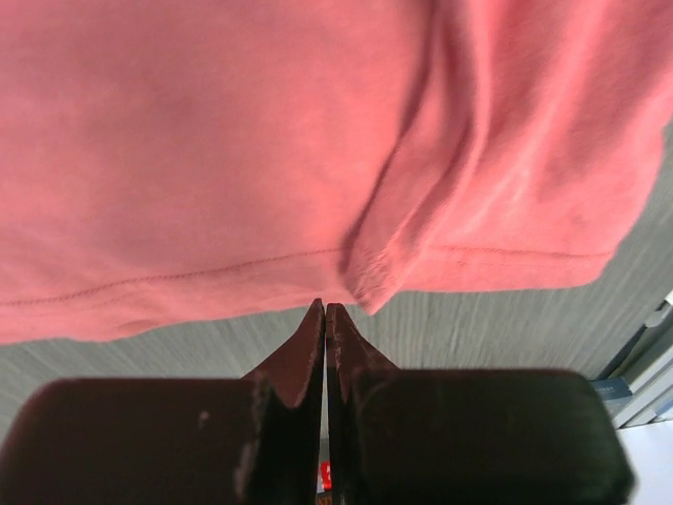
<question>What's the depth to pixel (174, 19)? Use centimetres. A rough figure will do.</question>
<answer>Seen from the camera, pixel (174, 19) lies at a depth of 9 centimetres.</answer>
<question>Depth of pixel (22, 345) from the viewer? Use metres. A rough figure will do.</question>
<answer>Pixel (22, 345) is at a depth of 0.17 metres.</answer>
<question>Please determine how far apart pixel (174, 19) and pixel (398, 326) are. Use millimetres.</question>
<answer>The 3D distance between pixel (174, 19) and pixel (398, 326) comes to 155 millimetres.</answer>
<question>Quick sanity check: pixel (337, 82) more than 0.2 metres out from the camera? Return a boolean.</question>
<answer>False</answer>
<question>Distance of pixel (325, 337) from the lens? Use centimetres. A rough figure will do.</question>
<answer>Pixel (325, 337) appears at a camera distance of 11 centimetres.</answer>
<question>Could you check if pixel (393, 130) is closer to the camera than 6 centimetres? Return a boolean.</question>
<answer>False</answer>
